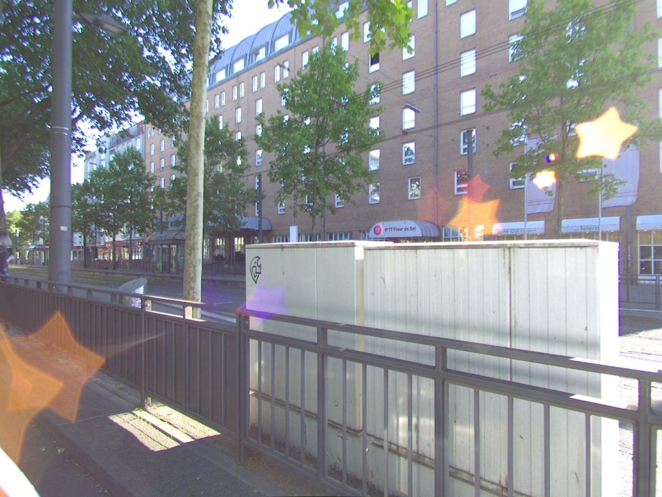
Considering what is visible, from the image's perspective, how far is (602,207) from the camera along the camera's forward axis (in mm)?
20337

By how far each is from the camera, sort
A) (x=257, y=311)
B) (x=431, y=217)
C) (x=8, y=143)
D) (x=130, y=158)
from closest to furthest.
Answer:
(x=257, y=311) < (x=8, y=143) < (x=431, y=217) < (x=130, y=158)

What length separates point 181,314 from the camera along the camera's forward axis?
9772 millimetres

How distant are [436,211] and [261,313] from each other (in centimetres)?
2231

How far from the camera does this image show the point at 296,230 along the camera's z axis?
135ft

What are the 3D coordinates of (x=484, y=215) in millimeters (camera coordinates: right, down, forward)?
(10525, -2209, 28716)

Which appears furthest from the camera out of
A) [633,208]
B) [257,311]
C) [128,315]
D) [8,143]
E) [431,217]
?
[431,217]

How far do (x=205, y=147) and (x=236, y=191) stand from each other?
25911 millimetres

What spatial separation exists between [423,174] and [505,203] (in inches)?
260

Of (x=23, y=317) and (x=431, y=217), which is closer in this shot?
(x=23, y=317)

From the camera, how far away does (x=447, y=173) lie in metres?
30.7

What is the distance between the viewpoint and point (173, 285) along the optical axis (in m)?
24.7

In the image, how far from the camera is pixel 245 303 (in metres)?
14.2

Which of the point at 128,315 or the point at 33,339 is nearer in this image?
the point at 33,339

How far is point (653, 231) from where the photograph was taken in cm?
2298

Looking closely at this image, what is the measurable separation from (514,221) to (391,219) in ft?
31.1

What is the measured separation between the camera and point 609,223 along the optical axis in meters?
23.8

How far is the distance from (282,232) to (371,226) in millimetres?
11424

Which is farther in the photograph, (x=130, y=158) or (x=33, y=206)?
(x=33, y=206)

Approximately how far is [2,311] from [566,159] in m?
15.0

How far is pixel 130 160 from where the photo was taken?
39.2 m

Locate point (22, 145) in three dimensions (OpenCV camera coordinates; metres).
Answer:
(-14.67, -4.76, 19.14)

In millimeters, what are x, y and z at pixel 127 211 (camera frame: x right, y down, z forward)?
(-19259, -3382, 38499)
